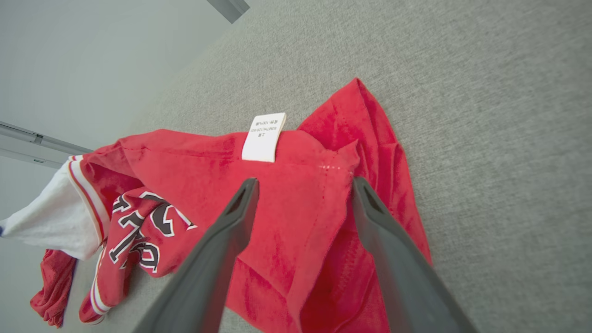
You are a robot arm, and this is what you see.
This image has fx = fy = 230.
The spot at (93, 105) is at a depth of 849 millimetres.
Of the spot at (297, 90) and the spot at (68, 75), the lower depth value goes to the spot at (297, 90).
Measured point to point, the spot at (309, 263) and the spot at (68, 75) are 1033 millimetres apart.
The spot at (469, 100) appears at a camera distance of 112 millimetres.
Measured point to point, the spot at (285, 18) and the spot at (297, 90) are 104 millimetres apart.
The distance from the camera to the spot at (309, 263) is 118 millimetres.
The estimated depth of the spot at (535, 79) from the camera is 100 millimetres.
The range from the camera to the spot at (285, 18) is 230 millimetres.
